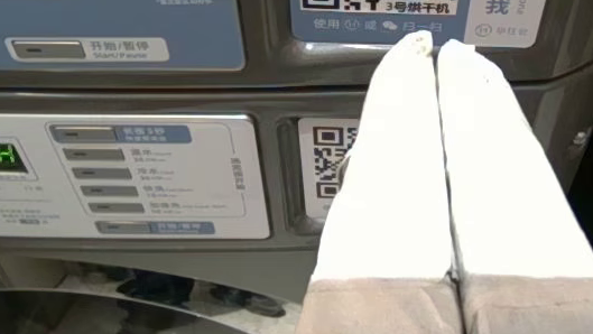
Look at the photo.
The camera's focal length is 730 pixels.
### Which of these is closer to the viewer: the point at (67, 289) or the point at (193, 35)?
the point at (193, 35)

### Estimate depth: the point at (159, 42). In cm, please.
29.4 centimeters

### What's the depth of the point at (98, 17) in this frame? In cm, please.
28.5 centimeters

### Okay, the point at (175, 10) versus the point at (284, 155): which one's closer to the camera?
the point at (175, 10)

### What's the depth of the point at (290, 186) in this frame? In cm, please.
37.8 centimeters

